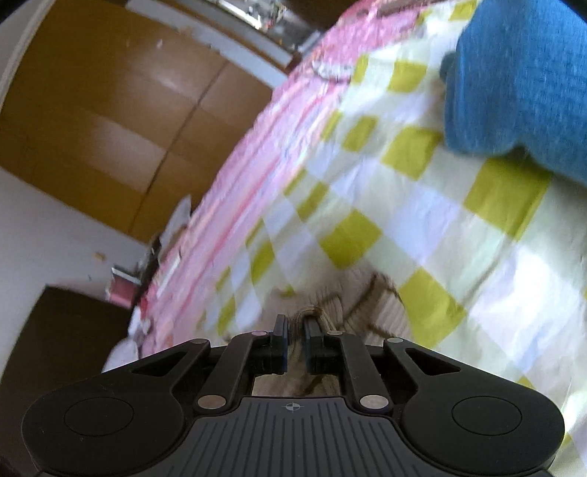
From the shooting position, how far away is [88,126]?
63.26 inches

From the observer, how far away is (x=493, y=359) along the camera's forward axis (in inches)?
4.62

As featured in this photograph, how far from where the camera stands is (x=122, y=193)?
6.384 feet

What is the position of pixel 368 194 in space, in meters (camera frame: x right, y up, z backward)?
(0.076, 0.046, -0.274)

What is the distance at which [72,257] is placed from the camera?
1486mm

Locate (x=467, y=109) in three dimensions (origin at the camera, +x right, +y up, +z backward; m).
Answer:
(0.112, 0.085, -0.139)

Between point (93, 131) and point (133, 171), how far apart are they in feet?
1.66

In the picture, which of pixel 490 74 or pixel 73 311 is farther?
pixel 73 311

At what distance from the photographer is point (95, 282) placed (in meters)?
1.49

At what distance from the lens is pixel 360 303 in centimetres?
19.7

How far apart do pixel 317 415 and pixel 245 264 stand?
39.9cm

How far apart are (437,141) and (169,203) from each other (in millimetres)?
2224

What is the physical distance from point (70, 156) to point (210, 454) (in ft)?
8.33

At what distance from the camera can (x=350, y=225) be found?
27.6 centimetres

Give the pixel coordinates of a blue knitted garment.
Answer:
[523,79]

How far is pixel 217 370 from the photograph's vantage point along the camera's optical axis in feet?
0.22

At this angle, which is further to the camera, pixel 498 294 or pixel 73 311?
pixel 73 311

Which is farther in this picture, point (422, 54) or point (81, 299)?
point (81, 299)
